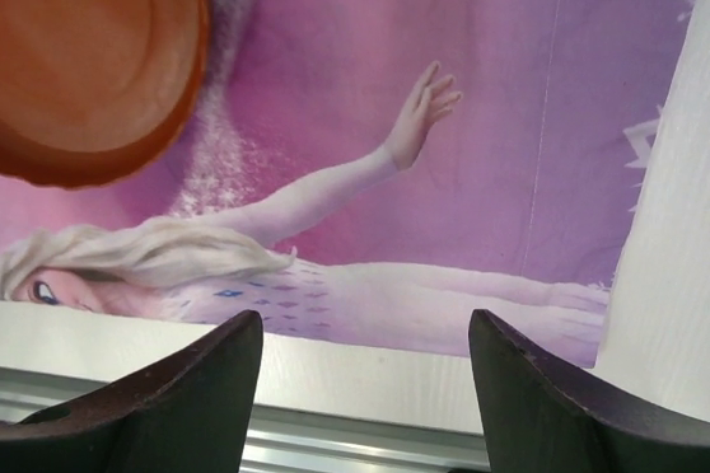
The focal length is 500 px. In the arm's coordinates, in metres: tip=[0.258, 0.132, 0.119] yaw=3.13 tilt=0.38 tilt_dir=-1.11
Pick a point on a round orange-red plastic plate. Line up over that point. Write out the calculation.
Round orange-red plastic plate: pixel (89, 33)
Spot straight below the gripper: (406, 182)
Error right in the image ≈ -0.145 m
Error up in the image ≈ 0.062 m
Image right, in the arm's axes = (cos(yaw), sin(yaw)) = (cos(3.13), sin(3.13)) = (-1.000, 0.012)
Image up, in the arm's axes = (-sin(yaw), cos(yaw)) = (-0.012, -1.000)
Move = error right × image right + error up × image up = -0.145 × (-1.000, 0.012) + 0.062 × (-0.012, -1.000) = (0.144, -0.064) m
Goal = tip + move = (0.258, 0.132) + (0.144, -0.064) = (0.402, 0.068) m
Length of the move = √(0.144² + (-0.064)²) = 0.158 m
Lined up before moving (within 0.02 m)? 0.158 ≥ 0.02, so no
